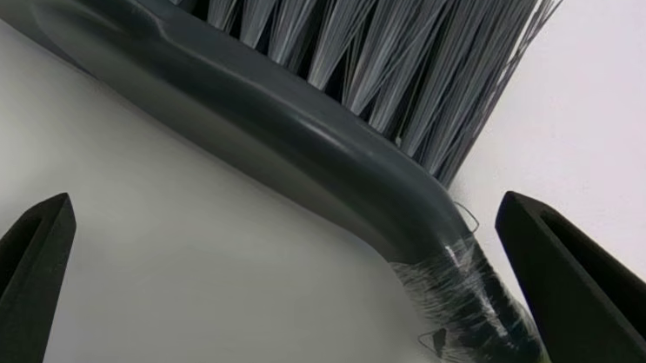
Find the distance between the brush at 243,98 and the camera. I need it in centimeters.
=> 10.7 cm
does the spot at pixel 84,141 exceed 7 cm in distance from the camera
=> yes
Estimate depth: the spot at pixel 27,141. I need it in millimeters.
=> 144 mm
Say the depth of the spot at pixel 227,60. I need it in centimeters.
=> 10.7 cm
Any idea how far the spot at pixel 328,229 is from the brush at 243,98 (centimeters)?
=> 5.6 cm
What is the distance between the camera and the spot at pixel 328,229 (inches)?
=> 6.0 in
